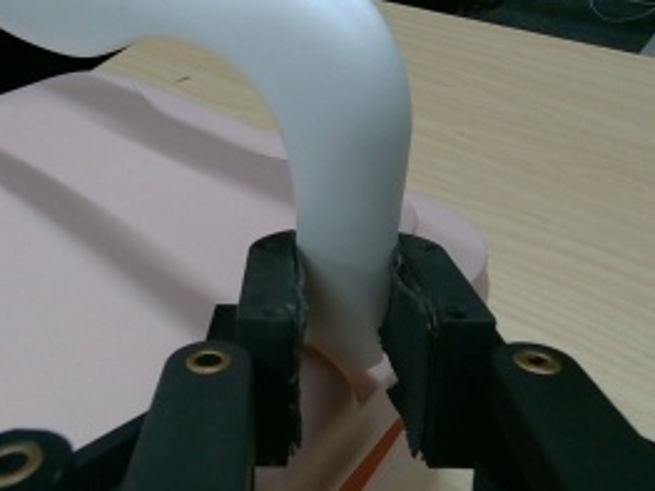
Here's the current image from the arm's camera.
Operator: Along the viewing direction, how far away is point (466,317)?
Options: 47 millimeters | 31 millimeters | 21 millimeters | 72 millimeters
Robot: 72 millimeters
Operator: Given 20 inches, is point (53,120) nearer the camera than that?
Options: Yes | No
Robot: Yes
